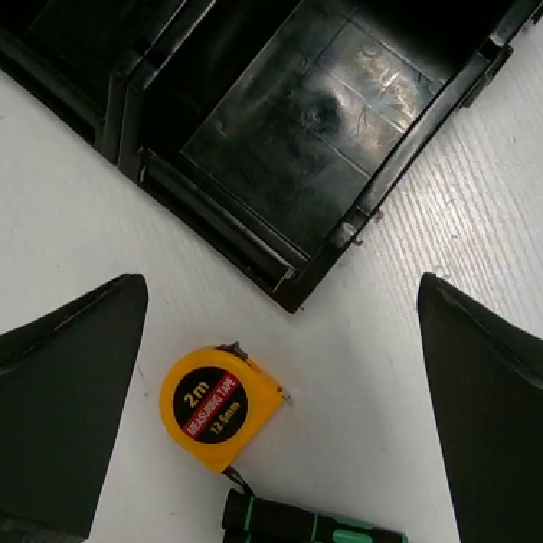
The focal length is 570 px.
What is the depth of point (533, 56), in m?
0.31
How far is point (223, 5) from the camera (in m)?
0.25
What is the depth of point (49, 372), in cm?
9.5
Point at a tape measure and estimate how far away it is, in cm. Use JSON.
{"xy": [219, 398], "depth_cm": 29.1}
